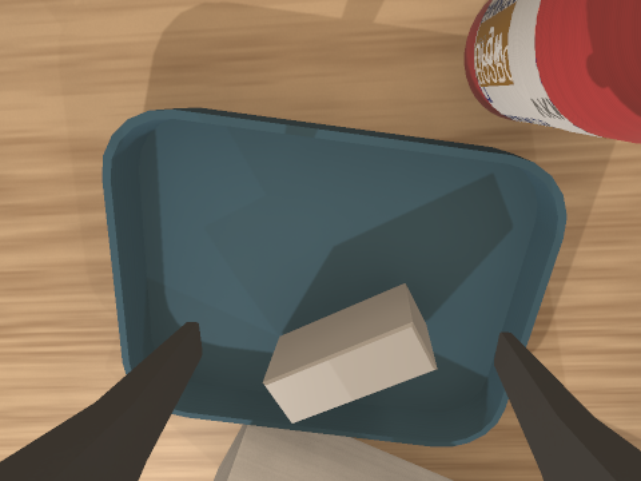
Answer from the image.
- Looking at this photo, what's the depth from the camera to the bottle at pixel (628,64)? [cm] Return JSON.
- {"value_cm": 6.1}
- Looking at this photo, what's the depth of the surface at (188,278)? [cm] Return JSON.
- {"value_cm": 18.6}
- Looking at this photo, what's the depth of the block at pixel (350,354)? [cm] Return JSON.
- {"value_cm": 15.0}
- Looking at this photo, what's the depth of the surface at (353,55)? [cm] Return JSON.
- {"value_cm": 14.6}
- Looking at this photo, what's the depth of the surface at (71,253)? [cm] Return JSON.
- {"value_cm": 19.2}
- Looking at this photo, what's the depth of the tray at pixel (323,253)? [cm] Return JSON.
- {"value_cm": 17.3}
